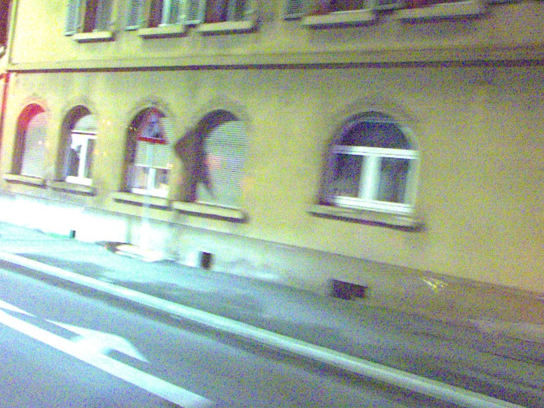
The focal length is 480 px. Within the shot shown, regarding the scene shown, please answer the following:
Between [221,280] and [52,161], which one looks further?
[52,161]

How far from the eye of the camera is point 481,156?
693 centimetres

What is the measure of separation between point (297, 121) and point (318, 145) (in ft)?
1.98

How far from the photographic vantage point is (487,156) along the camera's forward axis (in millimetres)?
6874

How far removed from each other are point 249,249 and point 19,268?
12.4 ft

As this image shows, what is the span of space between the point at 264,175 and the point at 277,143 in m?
0.61

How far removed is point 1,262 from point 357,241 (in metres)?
5.98

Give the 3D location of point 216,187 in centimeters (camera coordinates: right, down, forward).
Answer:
(-109, -31, 954)

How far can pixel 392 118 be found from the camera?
7.86 metres

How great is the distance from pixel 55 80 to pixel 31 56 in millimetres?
1232

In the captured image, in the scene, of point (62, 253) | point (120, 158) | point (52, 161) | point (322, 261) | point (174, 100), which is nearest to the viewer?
point (322, 261)

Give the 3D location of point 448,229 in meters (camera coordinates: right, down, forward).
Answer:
(2.62, 0.37, 7.11)

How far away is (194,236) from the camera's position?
9.44m

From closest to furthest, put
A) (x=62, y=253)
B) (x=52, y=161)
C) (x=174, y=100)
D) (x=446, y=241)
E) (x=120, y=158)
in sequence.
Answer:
(x=446, y=241)
(x=62, y=253)
(x=174, y=100)
(x=120, y=158)
(x=52, y=161)

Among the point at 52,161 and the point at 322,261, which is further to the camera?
the point at 52,161

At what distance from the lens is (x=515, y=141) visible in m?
6.71

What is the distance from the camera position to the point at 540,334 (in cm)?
637

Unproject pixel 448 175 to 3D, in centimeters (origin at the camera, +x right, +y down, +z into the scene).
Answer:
(263, -41, 714)

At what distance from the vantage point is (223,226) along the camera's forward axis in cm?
917

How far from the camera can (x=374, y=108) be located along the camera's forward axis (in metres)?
7.79

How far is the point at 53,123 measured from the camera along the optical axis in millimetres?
11894

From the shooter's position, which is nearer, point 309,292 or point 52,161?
point 309,292

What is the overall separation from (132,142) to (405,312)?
271 inches
